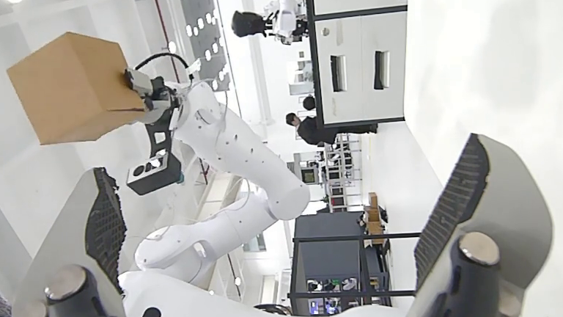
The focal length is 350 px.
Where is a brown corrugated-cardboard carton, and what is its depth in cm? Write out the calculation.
Pixel: (72, 89)
Edge pixels: (26, 112), (126, 63)
Size in the image = √((126 - 26)² + (112 - 63)²) = 111 px
Real size ≈ 10.6 cm
Depth = focal length × real size / size in the image = 350 × 10.6 / 111 = 33.4 cm
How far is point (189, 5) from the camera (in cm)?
694.3
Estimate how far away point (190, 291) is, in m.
0.55
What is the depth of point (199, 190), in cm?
731.4
